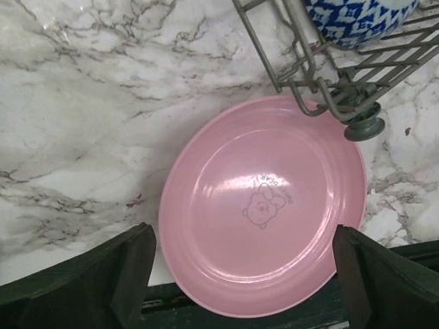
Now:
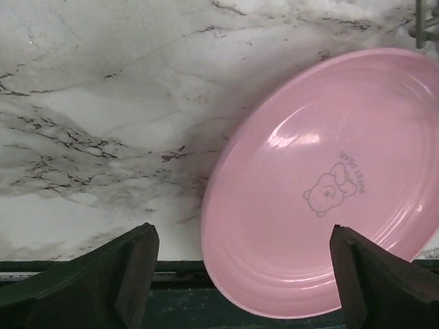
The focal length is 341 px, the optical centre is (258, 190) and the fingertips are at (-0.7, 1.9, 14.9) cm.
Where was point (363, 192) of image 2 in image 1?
[291, 202]
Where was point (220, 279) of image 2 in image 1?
[195, 294]
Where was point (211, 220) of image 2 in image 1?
[172, 245]
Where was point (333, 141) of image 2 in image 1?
[252, 168]
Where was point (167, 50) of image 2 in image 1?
[113, 133]
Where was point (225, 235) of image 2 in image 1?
[189, 258]
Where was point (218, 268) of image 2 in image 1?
[190, 286]
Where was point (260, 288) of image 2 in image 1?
[229, 295]
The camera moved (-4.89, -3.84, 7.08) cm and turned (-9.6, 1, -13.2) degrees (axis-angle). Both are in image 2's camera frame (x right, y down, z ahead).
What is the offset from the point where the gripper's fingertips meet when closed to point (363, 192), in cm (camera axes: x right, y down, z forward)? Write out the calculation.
In image 1: (291, 202)
Lens distortion: small
Without the rotation = (291, 202) rotated by (9.6, -1, 13.2) degrees = (288, 152)
Disparity in x = 288 − 363 = -75 px
Pixels from centre = 288 − 258 = 30 px
Depth = (focal length × move right − pixels from centre × move ahead) / disparity = (341 × (-4.89) − 30 × 7.08) / (-75) = (-1667.49 − 212.4) / (-75) = -1879.89 / (-75) = 25.1 cm
Right of the camera = (x − centre x) × depth / focal length = (363 − 258) × 25.1 / 341 = 7.7 cm
Down from the camera = (y − centre y) × depth / focal length = (192 − 190) × 25.1 / 341 = 0.1 cm
Offset = (right, down, depth) − fingertips = (7.7, 0.1, 25.1) − (-0.7, 1.9, 14.9) = (8.4, -1.8, 10.2) cm
Between the fingers? no
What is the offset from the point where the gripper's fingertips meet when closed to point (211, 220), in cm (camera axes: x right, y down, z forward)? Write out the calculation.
In image 1: (172, 245)
Lens distortion: small
Without the rotation = (172, 245) rotated by (9.6, -1, 13.2) degrees = (163, 166)
Disparity in y = 166 − 220 = -54 px
Pixels from centre = 166 − 190 = -24 px
Depth = (focal length × move down − pixels from centre × move ahead) / disparity = (341 × (-3.84) − (-24) × 7.08) / (-54) = (-1309.44 − (-169.92)) / (-54) = -1139.52 / (-54) = 21.1 cm
Right of the camera = (x − centre x) × depth / focal length = (211 − 258) × 21.1 / 341 = -2.9 cm
Down from the camera = (y − centre y) × depth / focal length = (220 − 190) × 21.1 / 341 = 1.9 cm
Offset = (right, down, depth) − fingertips = (-2.9, 1.9, 21.1) − (-0.7, 1.9, 14.9) = (-2.2, 0.0, 6.2) cm
Between the fingers? no
